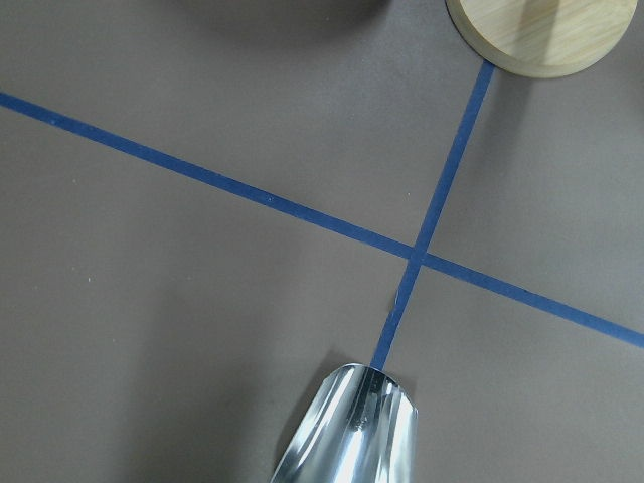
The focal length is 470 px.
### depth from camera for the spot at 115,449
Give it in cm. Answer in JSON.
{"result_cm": 33.3}

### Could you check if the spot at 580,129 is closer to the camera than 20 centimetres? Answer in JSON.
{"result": false}

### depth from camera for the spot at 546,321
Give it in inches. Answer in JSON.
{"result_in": 13.7}

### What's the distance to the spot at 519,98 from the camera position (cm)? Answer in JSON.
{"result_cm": 35.3}

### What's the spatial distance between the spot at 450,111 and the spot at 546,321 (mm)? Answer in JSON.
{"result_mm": 173}

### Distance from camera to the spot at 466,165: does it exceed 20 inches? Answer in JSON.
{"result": false}

